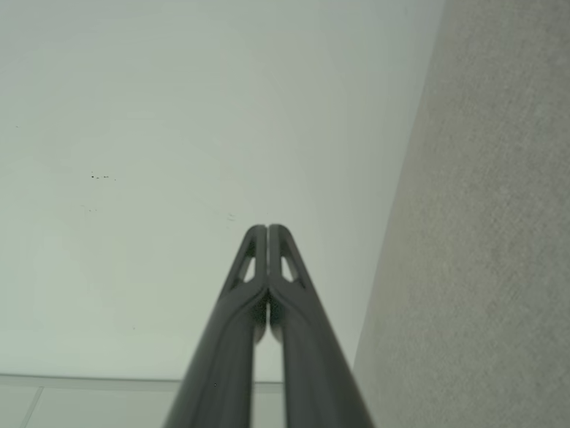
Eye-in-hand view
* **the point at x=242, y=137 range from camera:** 0.618 m
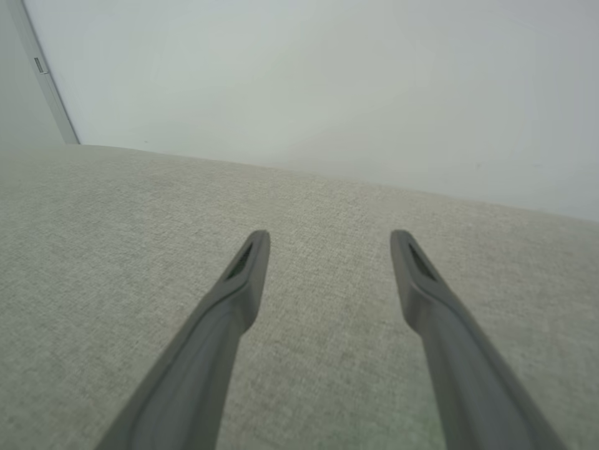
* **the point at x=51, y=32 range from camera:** 0.690 m
